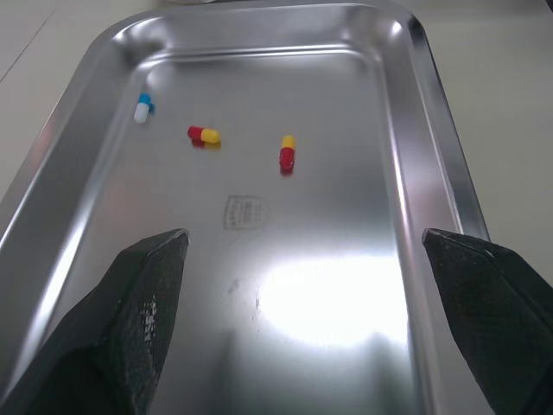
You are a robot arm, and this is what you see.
From the blue-white capsule at (143, 107), how far is the red-yellow capsules at (203, 136)?
A: 0.051 meters
B: 0.022 meters
C: 0.034 meters
D: 0.078 meters
A
Is the red-yellow capsules at (203, 136) at less than 0.3 meters from the camera?
A: No
B: Yes
B
depth of the blue-white capsule at (143, 107)
A: 0.469 meters
B: 0.214 meters
B
Say the depth of the spot at pixel (308, 370).
A: 0.129 meters
B: 0.193 meters
A
Am I right that the spot at pixel (352, 361) is closer to the camera than the spot at pixel (314, 131), or not?
A: Yes
B: No
A
Give me the direct distance from the spot at pixel (312, 365) to the spot at pixel (131, 104).
A: 0.195 meters
B: 0.137 meters
A
